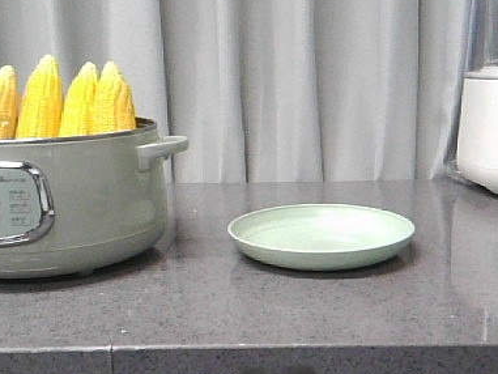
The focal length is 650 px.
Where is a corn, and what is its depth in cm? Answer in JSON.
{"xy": [41, 109], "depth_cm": 72.0}
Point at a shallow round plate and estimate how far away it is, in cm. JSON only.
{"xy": [311, 237], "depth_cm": 73.1}
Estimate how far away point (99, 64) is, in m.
1.041
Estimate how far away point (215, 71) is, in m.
1.041
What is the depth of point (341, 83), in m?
1.049
